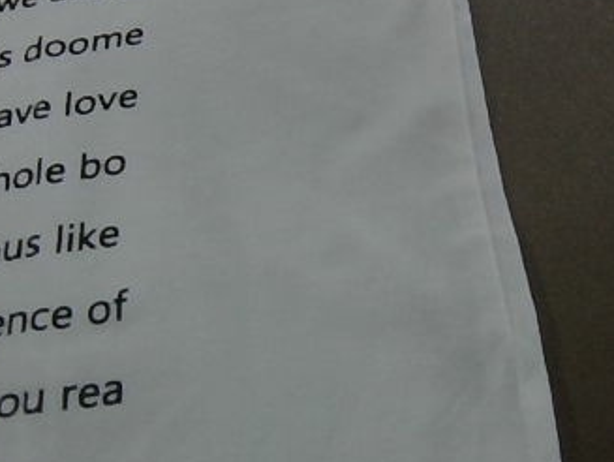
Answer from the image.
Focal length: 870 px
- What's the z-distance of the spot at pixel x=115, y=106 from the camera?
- 10.4 in.
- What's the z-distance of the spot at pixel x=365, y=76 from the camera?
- 9.8 in.
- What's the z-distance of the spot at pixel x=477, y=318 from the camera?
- 8.3 in.
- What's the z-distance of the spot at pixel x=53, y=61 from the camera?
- 10.8 in.
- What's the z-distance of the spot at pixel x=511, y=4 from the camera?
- 9.9 in.
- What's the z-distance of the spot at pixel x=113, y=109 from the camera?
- 10.3 in.
